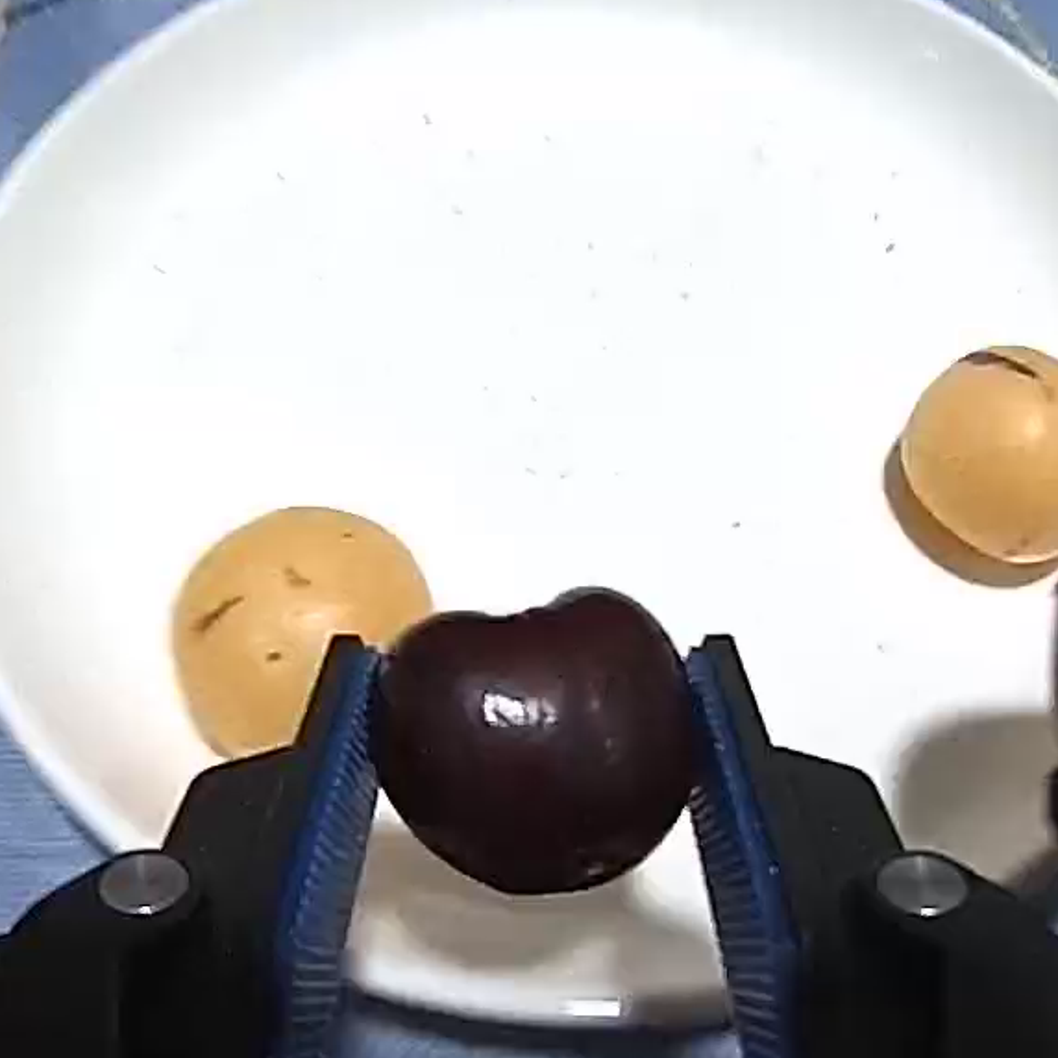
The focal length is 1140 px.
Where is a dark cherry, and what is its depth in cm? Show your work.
Position in the image: (533, 761)
Opposite edges: (381, 776), (694, 720)
Apparent size = sqrt((694 - 381)^2 + (776 - 720)^2) = 318 px
True size ≈ 3.1 cm
Depth = focal length * true size / apparent size = 1140 * 3.1 / 318 = 11.1 cm
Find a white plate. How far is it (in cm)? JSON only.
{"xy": [581, 211], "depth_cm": 26.1}
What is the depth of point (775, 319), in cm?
24.2
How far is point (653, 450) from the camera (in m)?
0.22
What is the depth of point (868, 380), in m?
0.23
